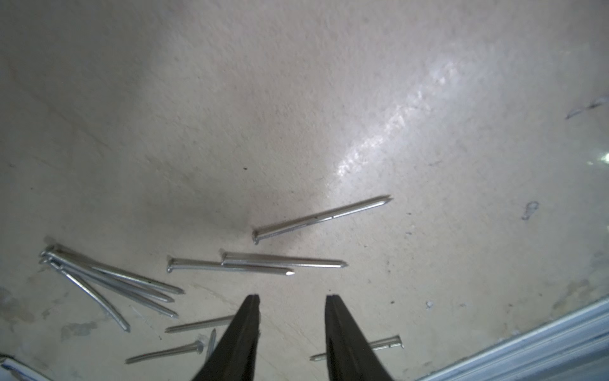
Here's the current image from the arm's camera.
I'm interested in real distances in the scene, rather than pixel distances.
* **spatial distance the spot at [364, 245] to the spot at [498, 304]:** 116 mm
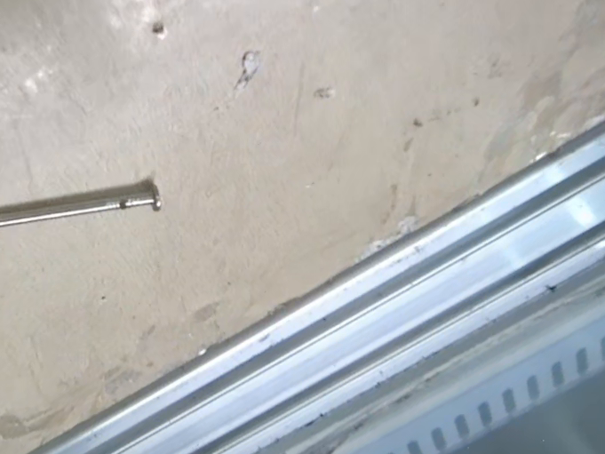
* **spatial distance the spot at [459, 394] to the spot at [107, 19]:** 206 mm
